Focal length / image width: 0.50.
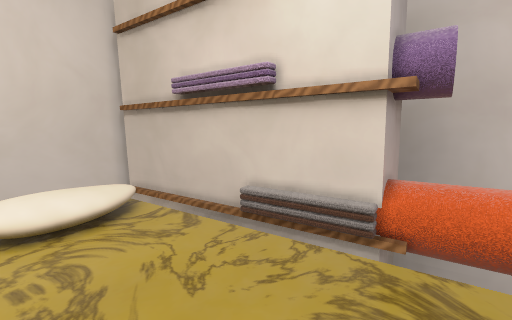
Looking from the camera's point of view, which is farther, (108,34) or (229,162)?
(108,34)

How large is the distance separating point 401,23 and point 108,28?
56.49 inches

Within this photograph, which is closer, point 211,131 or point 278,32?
point 278,32

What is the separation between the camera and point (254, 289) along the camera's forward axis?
42.8 cm

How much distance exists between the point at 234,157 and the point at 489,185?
44.50 inches

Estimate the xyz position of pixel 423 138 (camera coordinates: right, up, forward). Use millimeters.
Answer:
(814, 105, 1284)

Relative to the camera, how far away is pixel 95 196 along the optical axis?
0.732 metres

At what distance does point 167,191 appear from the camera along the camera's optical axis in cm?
133.8

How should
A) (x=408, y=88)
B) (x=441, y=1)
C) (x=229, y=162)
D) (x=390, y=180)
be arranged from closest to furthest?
(x=408, y=88) < (x=390, y=180) < (x=229, y=162) < (x=441, y=1)

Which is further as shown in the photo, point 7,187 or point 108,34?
point 108,34

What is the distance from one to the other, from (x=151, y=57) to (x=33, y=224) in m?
0.929

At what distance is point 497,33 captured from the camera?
42.98 inches

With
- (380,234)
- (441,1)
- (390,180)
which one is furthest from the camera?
(441,1)

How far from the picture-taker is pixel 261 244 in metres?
0.586

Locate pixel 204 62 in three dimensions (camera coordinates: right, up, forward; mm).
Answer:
(-212, 402, 1088)

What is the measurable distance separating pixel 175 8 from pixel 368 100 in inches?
34.74

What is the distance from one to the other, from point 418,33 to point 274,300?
2.683 feet

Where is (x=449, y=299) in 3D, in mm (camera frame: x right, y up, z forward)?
(289, -208, 395)

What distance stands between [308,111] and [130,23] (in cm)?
102.3

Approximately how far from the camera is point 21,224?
23.40 inches

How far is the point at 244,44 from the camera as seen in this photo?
96.7cm

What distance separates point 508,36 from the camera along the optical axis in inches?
42.31

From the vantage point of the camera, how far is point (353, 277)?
455 millimetres
